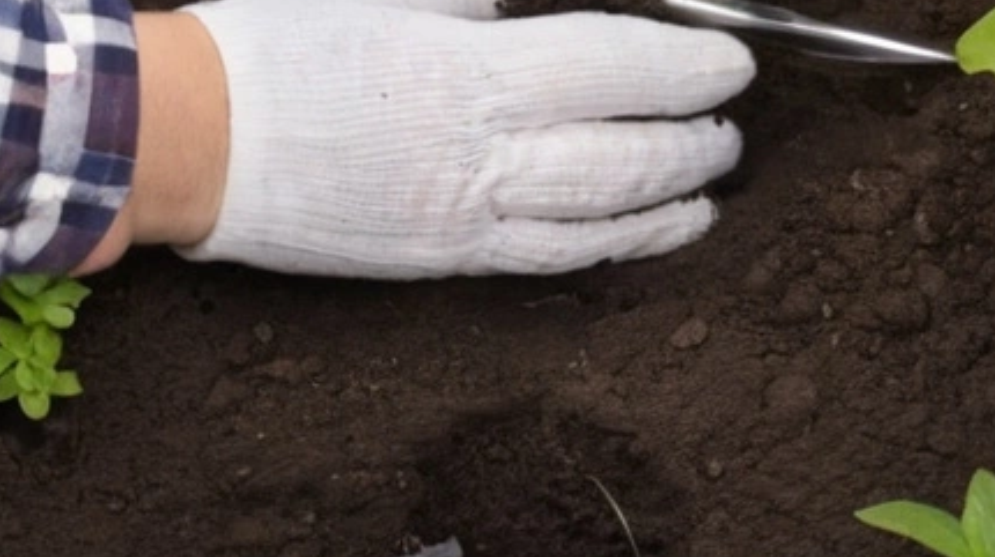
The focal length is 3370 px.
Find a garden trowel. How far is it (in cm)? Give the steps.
Pixel: (804, 33)
Endpoints: (660, 3), (956, 61)
Size in pixels = √((956 - 660)² + (61 - 3)²) = 302 px
True size ≈ 9.7 cm
Depth = focal length · true size / size in pixels = 3370 · 9.7 / 302 = 108.2 cm
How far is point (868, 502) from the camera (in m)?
1.004
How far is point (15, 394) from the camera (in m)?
1.032
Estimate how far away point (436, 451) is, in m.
1.030
